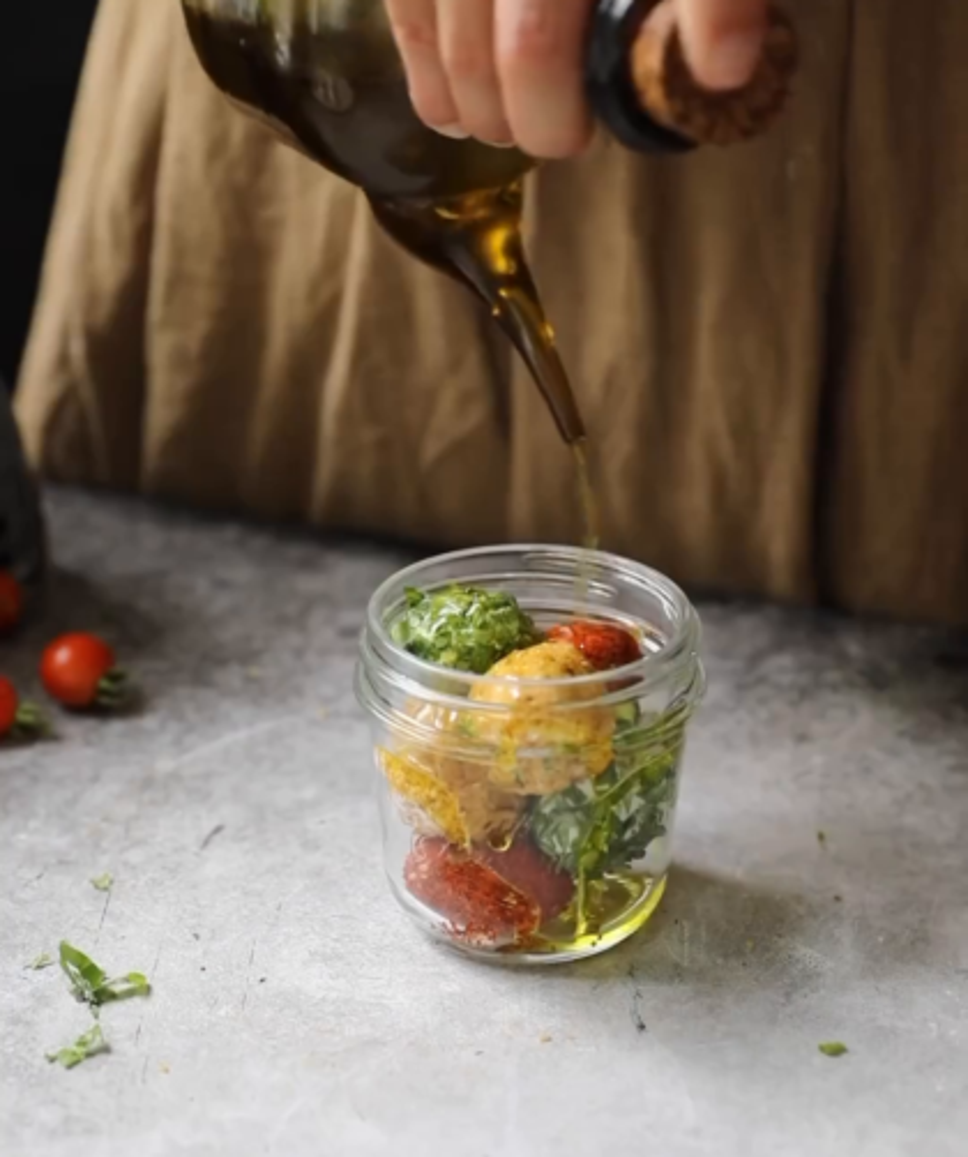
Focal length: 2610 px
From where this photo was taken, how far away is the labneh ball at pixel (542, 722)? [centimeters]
Maybe 59.2 centimeters.
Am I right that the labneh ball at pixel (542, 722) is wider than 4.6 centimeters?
no
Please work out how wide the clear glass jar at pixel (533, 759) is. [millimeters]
Around 70 millimeters, I'd say.
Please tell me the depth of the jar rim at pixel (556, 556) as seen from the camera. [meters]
0.668 meters or so.
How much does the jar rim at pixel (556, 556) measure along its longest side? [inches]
I'd put the jar rim at pixel (556, 556) at 3.1 inches.
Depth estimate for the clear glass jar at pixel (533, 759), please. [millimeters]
The clear glass jar at pixel (533, 759) sits about 594 millimeters away.
